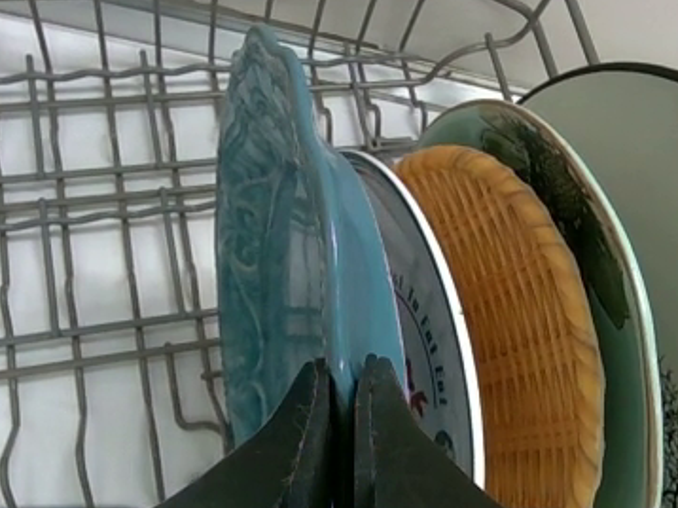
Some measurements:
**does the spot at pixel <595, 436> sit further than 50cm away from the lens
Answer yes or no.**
no

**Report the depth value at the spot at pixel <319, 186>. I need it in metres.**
~0.141m

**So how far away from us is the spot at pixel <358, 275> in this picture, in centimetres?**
~13.7cm

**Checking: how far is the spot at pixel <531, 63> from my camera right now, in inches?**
~17.4in

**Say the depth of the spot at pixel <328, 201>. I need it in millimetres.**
~139mm

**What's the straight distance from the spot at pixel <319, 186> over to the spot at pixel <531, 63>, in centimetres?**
~33.9cm

